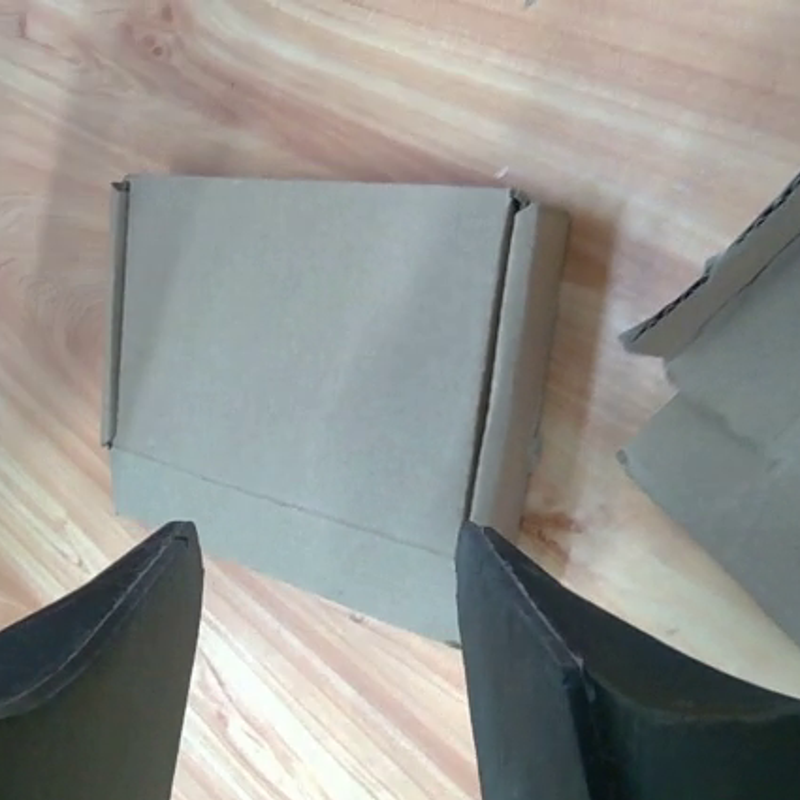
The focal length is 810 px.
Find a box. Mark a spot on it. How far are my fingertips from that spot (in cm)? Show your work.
Where the fingertips would meet: pixel (294, 545), depth ≈ 14.9 cm
Box: pixel (337, 305), depth ≈ 19.9 cm
Ahead = object depth − fingertip depth = 19.9 − 14.9 = 5.0 cm
Right of the fingertips ≈ 0.9 cm
Down from the fingertips ≈ -5.3 cm
Distance = √(ahead² + right² + down²) = √(5.0² + 0.9² + (-5.3)²) = 7.3 cm
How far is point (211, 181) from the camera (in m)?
0.217
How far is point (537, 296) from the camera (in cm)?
17.8
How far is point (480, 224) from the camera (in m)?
0.173
